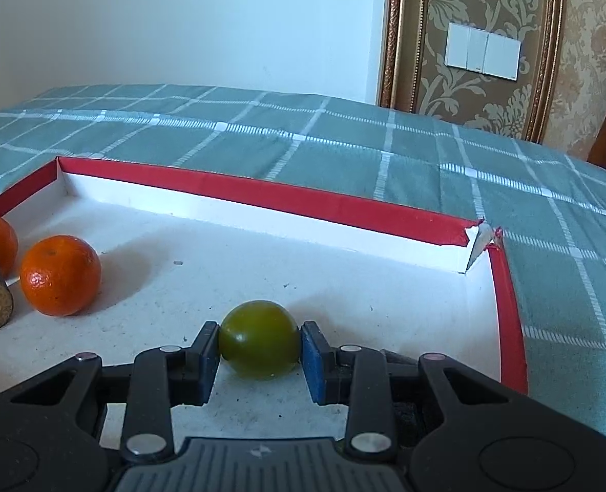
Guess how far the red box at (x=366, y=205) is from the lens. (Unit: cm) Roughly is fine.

22 centimetres

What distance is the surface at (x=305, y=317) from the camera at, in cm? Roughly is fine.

19 centimetres

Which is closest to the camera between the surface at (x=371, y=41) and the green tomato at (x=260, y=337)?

The green tomato at (x=260, y=337)

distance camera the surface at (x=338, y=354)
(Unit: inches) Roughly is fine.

4 inches

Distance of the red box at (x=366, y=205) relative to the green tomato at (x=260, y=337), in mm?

121 millimetres

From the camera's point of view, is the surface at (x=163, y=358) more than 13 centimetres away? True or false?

False

